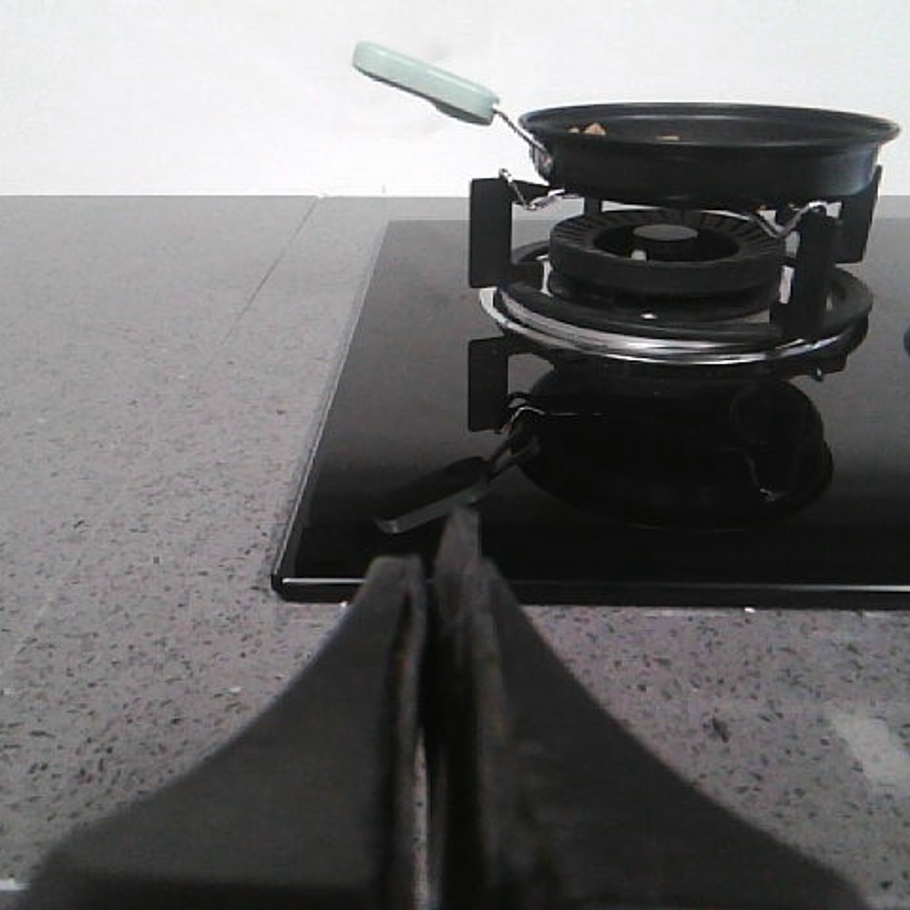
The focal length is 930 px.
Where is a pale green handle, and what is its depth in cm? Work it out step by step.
Position in the image: (465, 99)
Edge pixels: (354, 54), (495, 113)
Apparent span = sqrt((495 - 354)**2 + (113 - 54)**2) = 153 px
True span ~ 6.4 cm
Distance = focal length * true span / apparent span = 930 * 6.4 / 153 = 38.9 cm
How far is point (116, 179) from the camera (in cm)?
71.3
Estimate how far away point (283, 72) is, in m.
0.679
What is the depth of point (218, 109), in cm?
69.0
